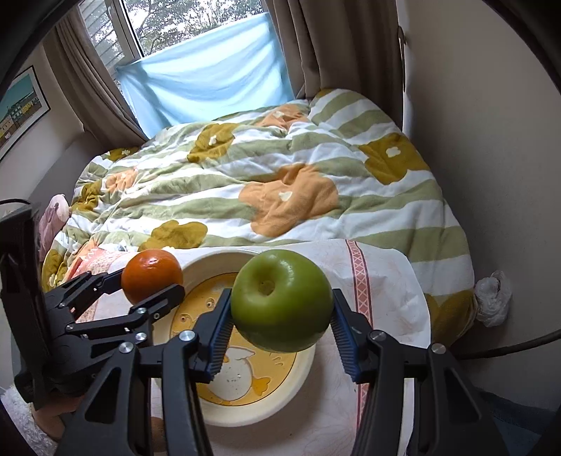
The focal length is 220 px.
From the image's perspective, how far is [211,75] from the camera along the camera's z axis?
0.994 m

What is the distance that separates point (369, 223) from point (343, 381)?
36.9 cm

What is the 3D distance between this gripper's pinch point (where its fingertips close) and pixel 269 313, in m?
0.048

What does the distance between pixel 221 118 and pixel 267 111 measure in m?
0.284

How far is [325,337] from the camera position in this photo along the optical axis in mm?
205

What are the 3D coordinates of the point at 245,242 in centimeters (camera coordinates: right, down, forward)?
(-8.6, 0.7, 52.2)

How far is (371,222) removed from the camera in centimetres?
46.4

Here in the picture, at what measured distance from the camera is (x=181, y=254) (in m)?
0.332

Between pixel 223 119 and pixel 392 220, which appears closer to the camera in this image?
pixel 392 220

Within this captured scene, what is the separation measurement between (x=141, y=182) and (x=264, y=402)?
39.56 inches

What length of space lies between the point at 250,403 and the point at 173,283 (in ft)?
0.464

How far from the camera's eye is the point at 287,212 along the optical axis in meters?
0.542

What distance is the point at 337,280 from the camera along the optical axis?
0.769 ft

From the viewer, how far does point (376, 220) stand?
1.514 ft

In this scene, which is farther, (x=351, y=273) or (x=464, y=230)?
(x=464, y=230)

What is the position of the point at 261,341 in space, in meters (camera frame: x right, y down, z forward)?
(-0.008, 0.044, 0.086)

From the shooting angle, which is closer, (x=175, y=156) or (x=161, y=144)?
(x=175, y=156)

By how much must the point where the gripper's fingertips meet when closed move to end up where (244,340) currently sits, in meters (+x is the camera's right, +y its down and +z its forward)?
(-0.041, 0.073, 0.085)

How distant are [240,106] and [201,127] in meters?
0.434

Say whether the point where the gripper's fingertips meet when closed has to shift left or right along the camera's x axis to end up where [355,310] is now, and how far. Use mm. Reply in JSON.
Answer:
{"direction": "right", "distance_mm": 78}

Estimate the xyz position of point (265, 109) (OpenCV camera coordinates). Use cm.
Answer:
(-8.0, -68.9, 98.9)

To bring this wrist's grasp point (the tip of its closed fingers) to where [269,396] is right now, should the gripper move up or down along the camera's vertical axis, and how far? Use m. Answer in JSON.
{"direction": "down", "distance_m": 0.117}

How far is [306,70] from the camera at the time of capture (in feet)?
2.449

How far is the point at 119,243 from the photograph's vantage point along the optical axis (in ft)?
2.133

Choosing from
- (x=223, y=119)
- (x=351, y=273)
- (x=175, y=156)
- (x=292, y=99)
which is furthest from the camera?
(x=292, y=99)

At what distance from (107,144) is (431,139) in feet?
6.737

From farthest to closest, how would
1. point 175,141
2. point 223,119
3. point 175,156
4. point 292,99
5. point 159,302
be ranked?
point 292,99
point 223,119
point 175,141
point 175,156
point 159,302
